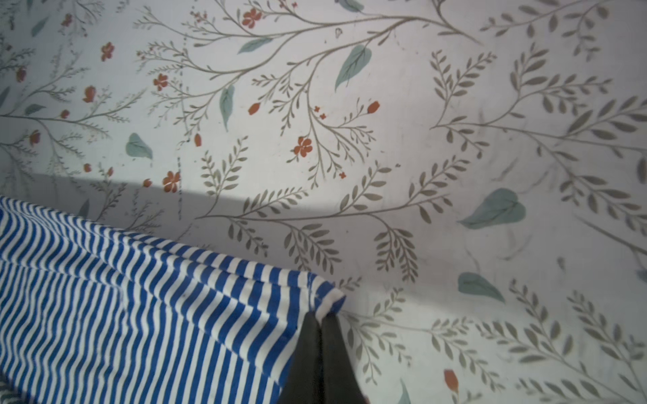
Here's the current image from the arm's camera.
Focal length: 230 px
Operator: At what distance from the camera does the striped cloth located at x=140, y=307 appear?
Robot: Approx. 0.161 metres.
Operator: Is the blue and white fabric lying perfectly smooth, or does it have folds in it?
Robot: It has folds
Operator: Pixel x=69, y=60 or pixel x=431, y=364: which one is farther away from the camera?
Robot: Pixel x=69, y=60.
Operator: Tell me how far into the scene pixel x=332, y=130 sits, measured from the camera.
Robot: Approx. 0.150 metres.
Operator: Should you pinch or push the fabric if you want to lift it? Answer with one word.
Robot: Pinch
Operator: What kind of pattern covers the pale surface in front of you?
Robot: Leafy vines and small flowers
